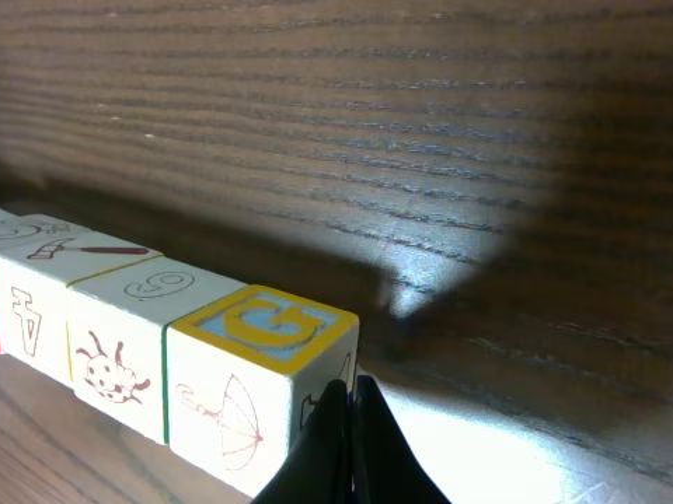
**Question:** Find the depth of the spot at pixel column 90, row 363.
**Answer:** 10.2 cm

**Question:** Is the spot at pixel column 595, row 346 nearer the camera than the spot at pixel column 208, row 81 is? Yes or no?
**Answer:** Yes

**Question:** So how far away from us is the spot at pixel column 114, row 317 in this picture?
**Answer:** 9.4 cm

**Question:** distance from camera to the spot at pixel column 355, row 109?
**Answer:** 9.2 cm

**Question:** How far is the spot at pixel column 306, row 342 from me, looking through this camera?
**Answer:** 8.7 cm

